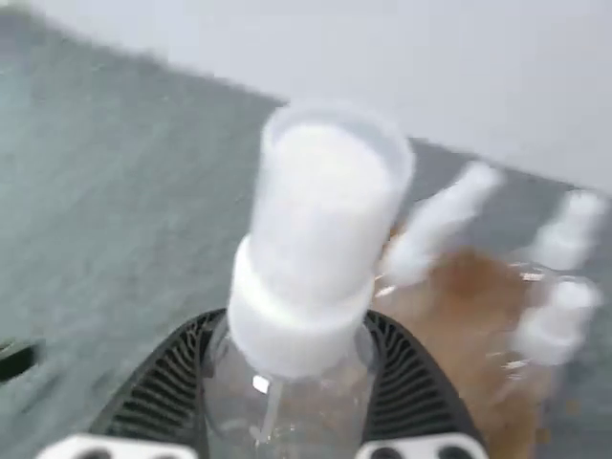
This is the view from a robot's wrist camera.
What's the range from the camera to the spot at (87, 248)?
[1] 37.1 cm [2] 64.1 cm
1
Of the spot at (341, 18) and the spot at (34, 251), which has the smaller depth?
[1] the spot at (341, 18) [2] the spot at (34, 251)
2
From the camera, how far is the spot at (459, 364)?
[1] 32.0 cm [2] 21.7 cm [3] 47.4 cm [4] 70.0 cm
1
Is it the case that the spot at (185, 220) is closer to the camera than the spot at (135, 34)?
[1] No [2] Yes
2
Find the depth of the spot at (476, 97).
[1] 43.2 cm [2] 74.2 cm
1
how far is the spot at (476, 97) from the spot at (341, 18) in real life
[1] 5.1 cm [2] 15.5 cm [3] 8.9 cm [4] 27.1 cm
2
